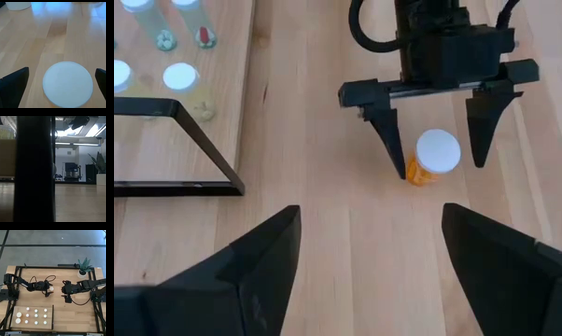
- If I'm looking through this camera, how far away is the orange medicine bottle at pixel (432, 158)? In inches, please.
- 11.5 in.
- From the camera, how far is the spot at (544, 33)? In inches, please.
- 17.3 in.
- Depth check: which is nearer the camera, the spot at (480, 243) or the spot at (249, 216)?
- The spot at (480, 243).
